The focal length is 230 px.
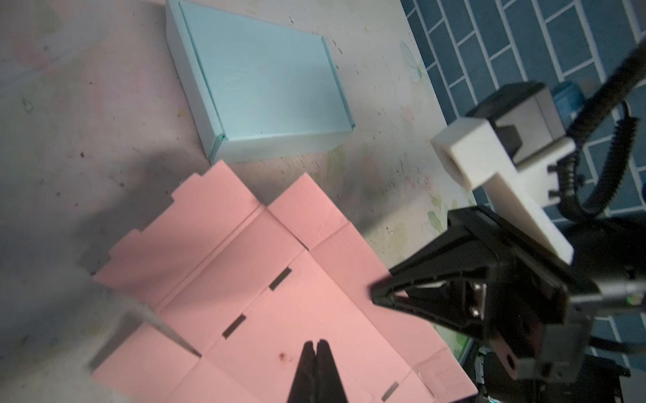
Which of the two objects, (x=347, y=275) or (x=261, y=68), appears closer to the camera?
(x=347, y=275)

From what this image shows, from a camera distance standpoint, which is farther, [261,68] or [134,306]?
[261,68]

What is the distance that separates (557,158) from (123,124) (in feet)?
0.887

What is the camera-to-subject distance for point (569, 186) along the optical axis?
0.125 metres

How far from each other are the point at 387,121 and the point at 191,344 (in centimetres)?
37.9

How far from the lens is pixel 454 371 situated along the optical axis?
19.6 cm

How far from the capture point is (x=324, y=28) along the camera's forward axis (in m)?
0.327

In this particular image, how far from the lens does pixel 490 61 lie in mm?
473

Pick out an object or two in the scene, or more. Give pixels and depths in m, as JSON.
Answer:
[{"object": "paper box", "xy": [265, 296], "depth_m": 0.165}]

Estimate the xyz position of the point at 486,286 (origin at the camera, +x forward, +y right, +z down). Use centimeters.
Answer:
(14.0, 10.7, 3.8)

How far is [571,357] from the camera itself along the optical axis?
0.392ft

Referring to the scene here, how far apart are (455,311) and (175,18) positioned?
0.285 meters

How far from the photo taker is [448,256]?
0.153 m

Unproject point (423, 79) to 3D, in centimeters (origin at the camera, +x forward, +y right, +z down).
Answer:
(48.6, 23.5, -28.2)

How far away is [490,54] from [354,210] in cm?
47.9

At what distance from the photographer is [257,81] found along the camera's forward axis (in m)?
0.192

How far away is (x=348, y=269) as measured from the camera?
0.171 m

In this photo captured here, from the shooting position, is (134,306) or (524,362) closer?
(524,362)
